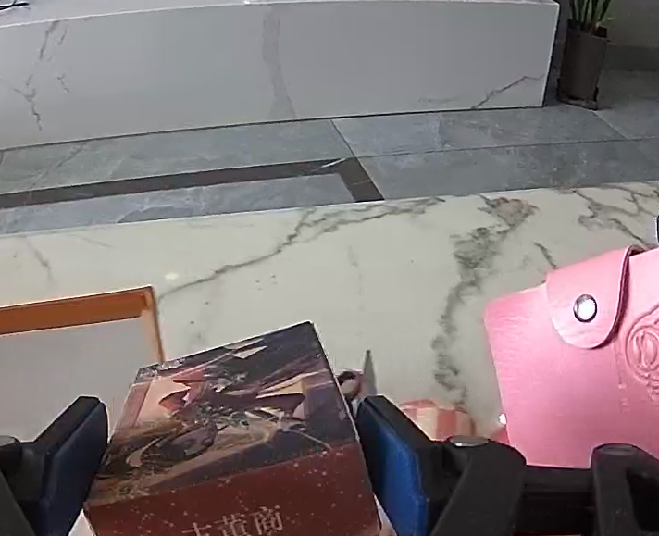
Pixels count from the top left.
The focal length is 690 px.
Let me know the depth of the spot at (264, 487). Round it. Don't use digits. Twelve centimetres.
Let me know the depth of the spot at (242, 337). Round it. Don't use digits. Forty-eight centimetres.
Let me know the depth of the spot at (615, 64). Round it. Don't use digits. Two hundred fourteen centimetres.
